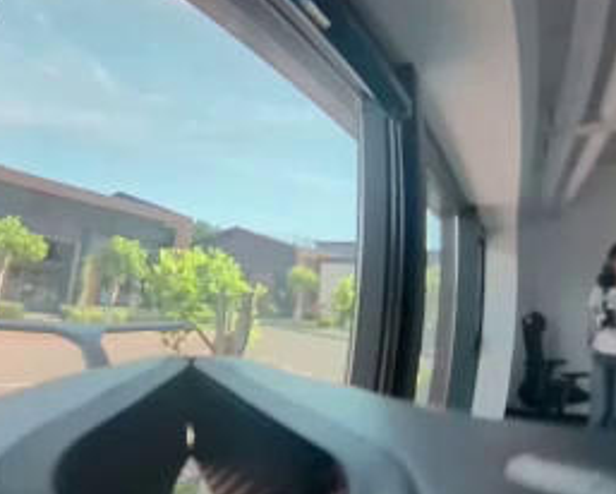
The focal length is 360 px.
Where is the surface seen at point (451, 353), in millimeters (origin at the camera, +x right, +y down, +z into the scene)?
(814, 594, 2108)

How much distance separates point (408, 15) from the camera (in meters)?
0.647

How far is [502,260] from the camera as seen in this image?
101.05 inches

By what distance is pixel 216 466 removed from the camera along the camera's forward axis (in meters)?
0.100

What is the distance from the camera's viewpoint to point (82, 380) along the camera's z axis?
0.260ft

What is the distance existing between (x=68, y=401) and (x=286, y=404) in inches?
2.03

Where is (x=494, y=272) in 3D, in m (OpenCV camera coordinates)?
(1.281, 0.188, 2.563)

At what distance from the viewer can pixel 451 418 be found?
84 mm

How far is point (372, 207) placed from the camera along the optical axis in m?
0.764

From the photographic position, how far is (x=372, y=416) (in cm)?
8.5

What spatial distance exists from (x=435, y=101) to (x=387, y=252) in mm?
488

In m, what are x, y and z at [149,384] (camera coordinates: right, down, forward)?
(-0.038, 0.037, 0.086)

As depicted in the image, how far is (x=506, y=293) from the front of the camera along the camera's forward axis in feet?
8.334

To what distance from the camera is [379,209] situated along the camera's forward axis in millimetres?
765
